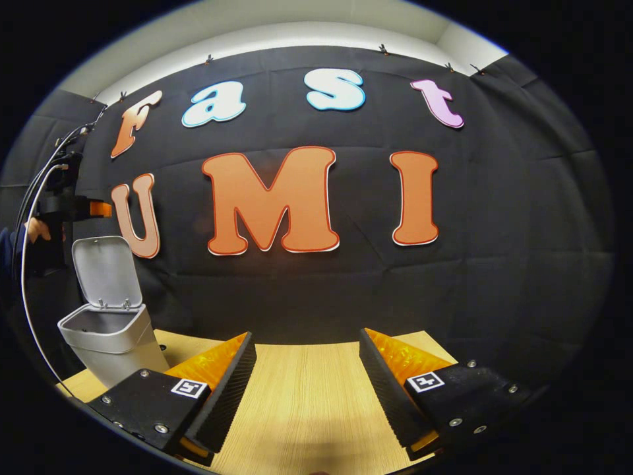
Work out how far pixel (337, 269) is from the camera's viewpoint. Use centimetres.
52.8
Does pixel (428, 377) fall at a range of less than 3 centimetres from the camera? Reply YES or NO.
NO
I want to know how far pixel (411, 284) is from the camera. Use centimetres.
55.0
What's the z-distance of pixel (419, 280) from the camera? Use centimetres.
55.0
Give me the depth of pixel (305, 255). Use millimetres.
517
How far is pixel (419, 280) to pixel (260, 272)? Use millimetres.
446
